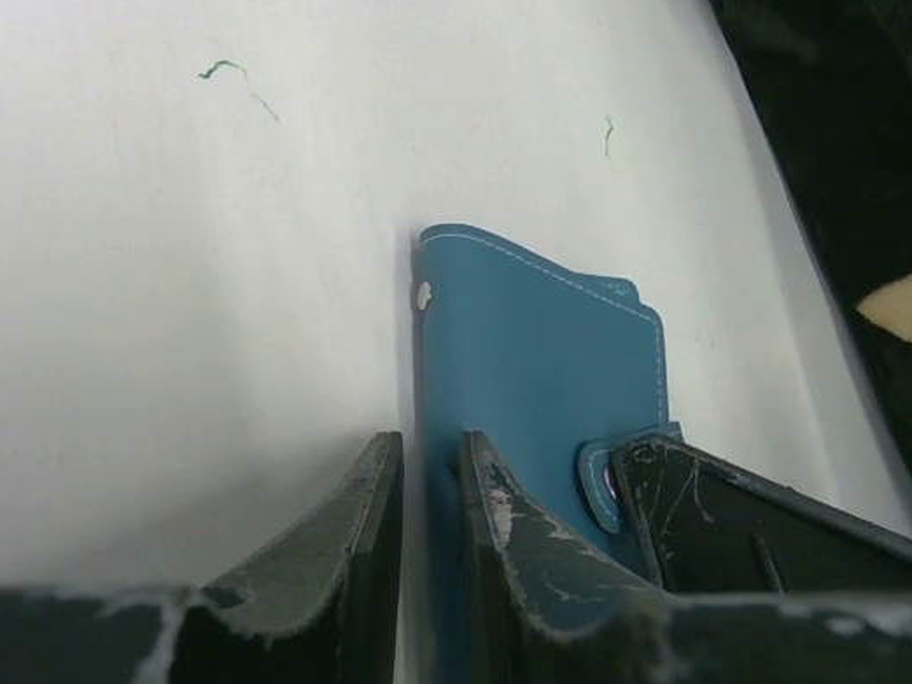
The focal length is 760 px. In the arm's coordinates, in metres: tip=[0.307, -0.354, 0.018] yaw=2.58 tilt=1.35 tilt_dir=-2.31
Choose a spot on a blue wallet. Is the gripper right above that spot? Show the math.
Blue wallet: at (540, 335)
Spot straight below the gripper: (398, 459)
Offset right in the picture: about 0.031 m
Offset up in the picture: about 0.032 m
Picture right, in the arm's axes = (cos(yaw), sin(yaw)) = (cos(2.58), sin(2.58)) = (-0.846, 0.533)
Picture up, in the arm's axes = (-sin(yaw), cos(yaw)) = (-0.533, -0.846)
Move = offset right * picture right + offset up * picture up = 0.031 * (-0.846, 0.533) + 0.032 * (-0.533, -0.846) = (-0.043, -0.011) m
Goal = tip + move = (0.307, -0.354) + (-0.043, -0.011) = (0.264, -0.365) m
Distance to move = sqrt((-0.043)^2 + (-0.011)^2) = 0.044 m
Lined up (within 0.02 m)? 0.044 >= 0.02, so no
